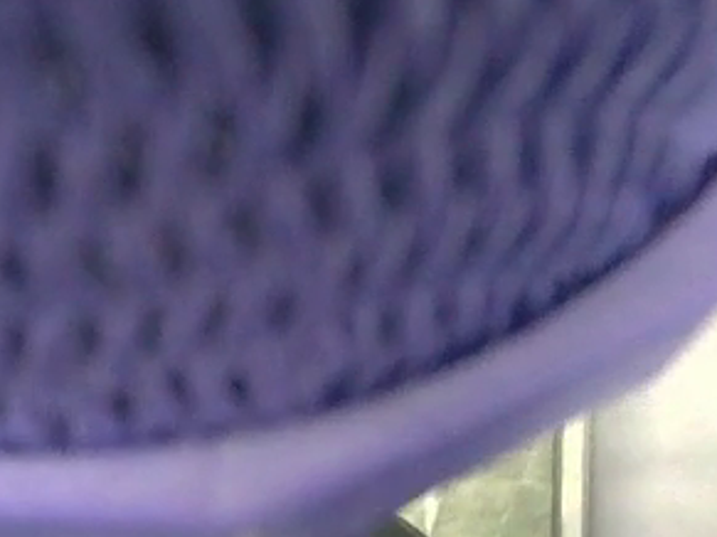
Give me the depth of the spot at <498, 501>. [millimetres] The z-distance from the camera to the spot at <498, 501> is 499 millimetres.
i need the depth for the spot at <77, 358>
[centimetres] In this image, the depth of the spot at <77, 358> is roughly 4.8 centimetres.
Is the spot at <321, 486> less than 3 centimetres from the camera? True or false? False
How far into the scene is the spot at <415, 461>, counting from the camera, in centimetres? The range from the camera to the spot at <415, 461> is 5.2 centimetres.
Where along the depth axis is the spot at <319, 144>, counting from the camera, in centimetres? The spot at <319, 144> is at a depth of 4.5 centimetres.
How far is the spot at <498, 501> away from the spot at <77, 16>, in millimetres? A string stretched from the spot at <498, 501> to the spot at <77, 16> would measure 480 millimetres.
